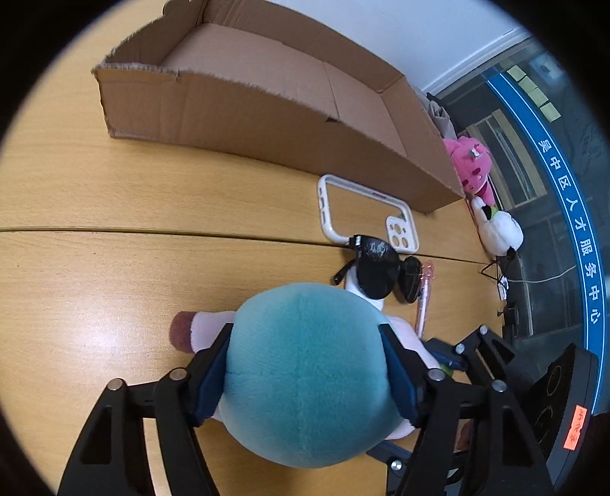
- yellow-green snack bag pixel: can't see any yellow-green snack bag
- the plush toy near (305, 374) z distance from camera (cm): 8.0
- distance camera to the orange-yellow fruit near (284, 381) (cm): orange-yellow fruit not found
